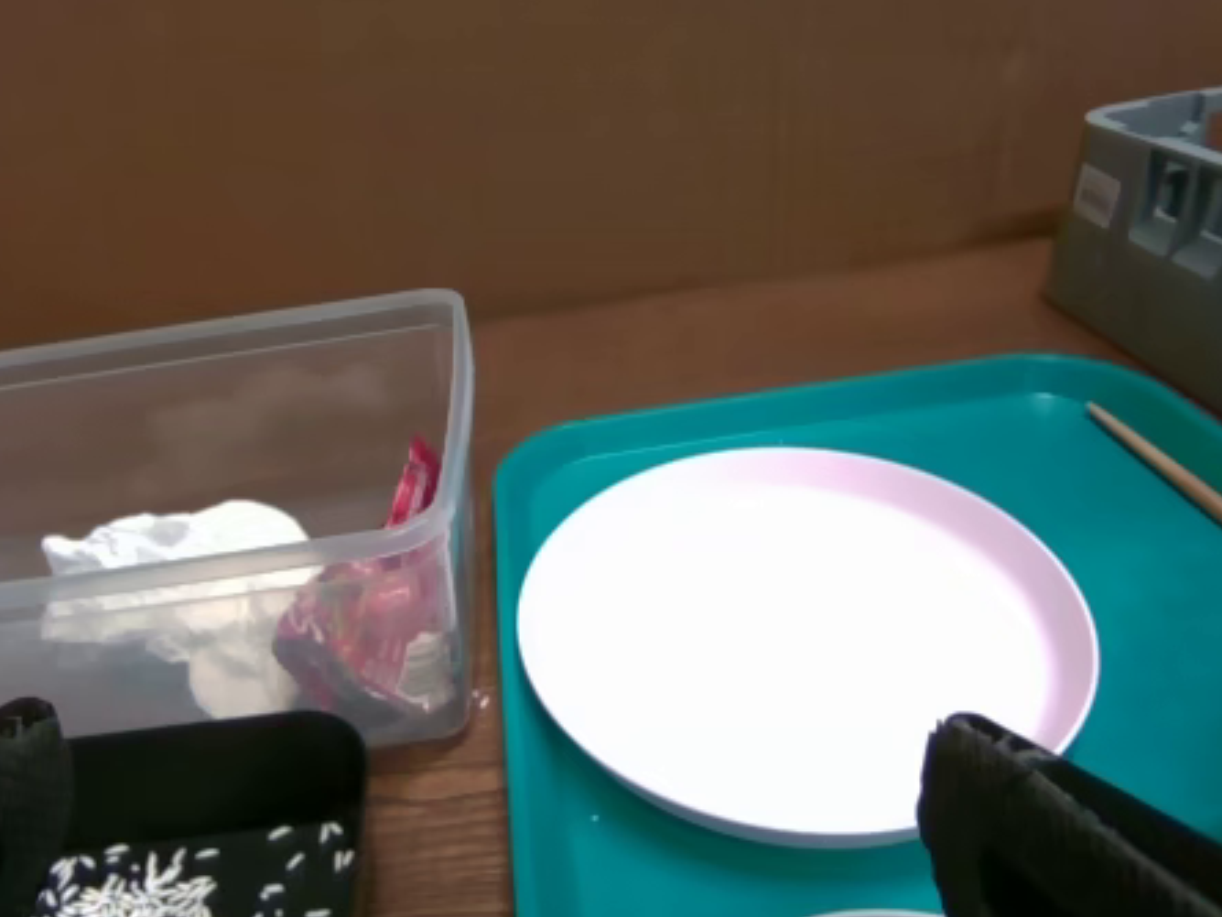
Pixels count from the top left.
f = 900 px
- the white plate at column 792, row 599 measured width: 7 in
